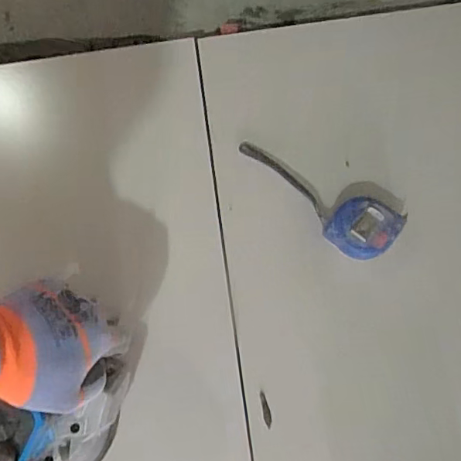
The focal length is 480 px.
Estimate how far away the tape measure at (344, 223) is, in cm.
51.8
